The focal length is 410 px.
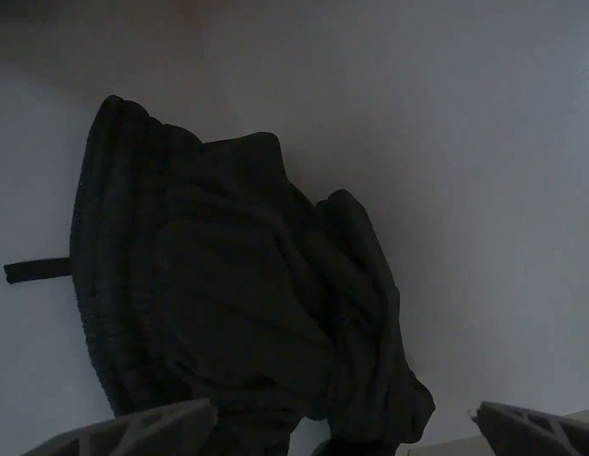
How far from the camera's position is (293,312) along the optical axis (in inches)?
10.06

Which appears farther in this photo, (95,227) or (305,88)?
(305,88)

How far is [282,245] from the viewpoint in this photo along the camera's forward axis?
26.7cm

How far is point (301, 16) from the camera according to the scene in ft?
1.341

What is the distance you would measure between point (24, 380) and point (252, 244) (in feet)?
0.435

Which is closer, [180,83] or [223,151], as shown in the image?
[223,151]

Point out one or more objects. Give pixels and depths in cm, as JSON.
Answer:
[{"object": "clothing", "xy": [228, 300], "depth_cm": 22.4}]

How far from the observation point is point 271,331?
237mm

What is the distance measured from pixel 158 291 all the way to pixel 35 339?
2.40 inches

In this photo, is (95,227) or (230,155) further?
(230,155)

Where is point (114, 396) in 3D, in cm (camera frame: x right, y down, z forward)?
(-9.4, 8.4, 20.4)

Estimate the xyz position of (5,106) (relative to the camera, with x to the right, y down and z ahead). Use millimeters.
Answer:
(-163, -71, 230)

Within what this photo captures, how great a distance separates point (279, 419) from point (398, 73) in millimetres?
316

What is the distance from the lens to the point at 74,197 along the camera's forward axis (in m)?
0.246

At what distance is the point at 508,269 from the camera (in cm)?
37.4

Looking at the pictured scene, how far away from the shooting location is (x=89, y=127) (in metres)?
0.282

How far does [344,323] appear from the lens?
0.302 m

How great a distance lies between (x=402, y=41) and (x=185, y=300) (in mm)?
305
